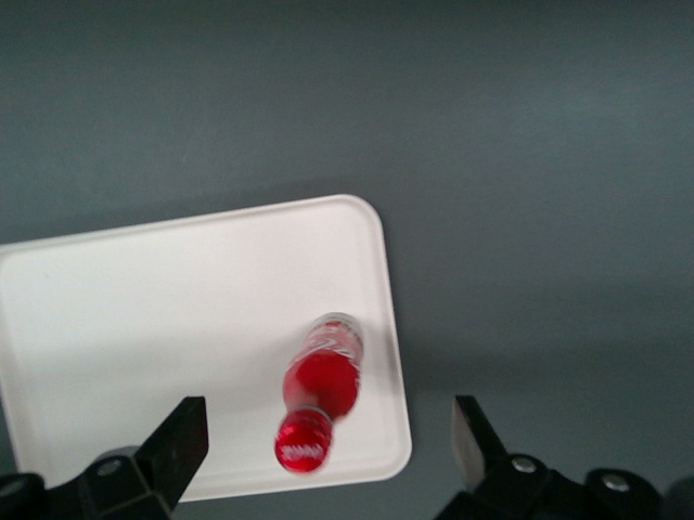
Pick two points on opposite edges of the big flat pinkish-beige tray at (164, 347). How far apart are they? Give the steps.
True size ≈ 25.8 cm
Edge pixels: (179, 220), (217, 497)
Size in pixels = √((217 − 179)² + (497 − 220)²) = 280 px
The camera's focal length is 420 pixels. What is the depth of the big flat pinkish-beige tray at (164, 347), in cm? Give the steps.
Depth = focal length × true size ÷ size in pixels = 420 × 25.8 ÷ 280 = 38.7 cm
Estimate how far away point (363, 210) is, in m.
0.36
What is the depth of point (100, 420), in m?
0.38
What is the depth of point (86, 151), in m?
0.36
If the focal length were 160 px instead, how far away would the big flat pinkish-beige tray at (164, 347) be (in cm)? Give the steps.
Depth = focal length × true size ÷ size in pixels = 160 × 25.8 ÷ 280 = 14.7 cm
